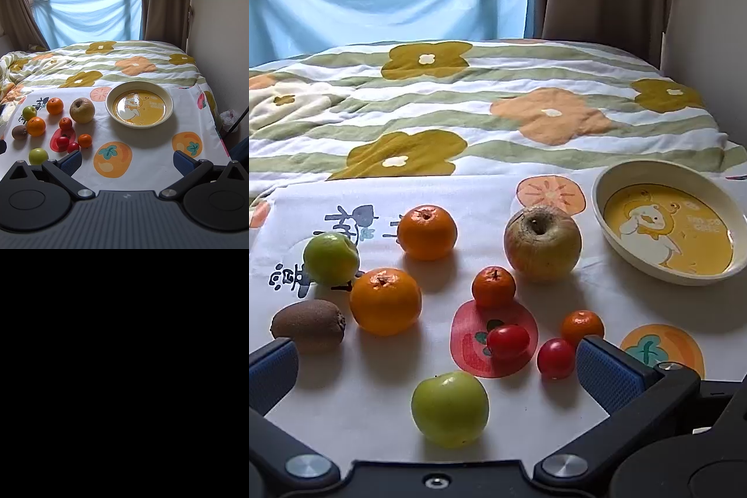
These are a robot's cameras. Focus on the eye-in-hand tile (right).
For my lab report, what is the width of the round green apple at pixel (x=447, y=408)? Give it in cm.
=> 5.3 centimetres wide.
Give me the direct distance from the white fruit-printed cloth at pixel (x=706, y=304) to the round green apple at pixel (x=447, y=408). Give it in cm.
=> About 28.4 centimetres.
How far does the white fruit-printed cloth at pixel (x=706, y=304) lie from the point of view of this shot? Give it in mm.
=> It's 373 millimetres away.
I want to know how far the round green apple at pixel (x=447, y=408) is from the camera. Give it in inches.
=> 10.9 inches from the camera.
